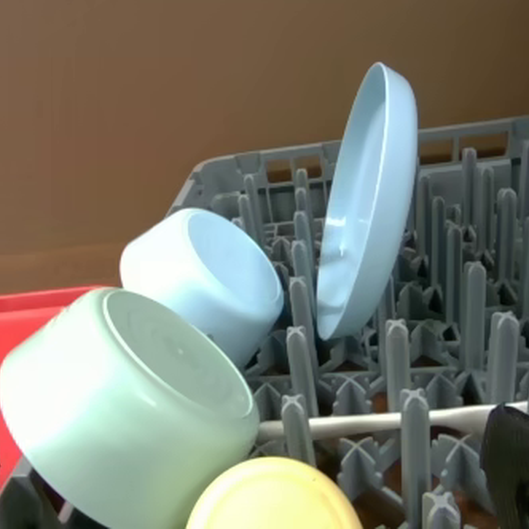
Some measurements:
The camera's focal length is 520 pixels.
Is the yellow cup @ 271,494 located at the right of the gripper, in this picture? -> yes
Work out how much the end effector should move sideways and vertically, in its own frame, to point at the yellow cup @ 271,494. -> right 0.011 m / down 0.075 m
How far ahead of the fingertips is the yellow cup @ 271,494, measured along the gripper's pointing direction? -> roughly 0.048 m
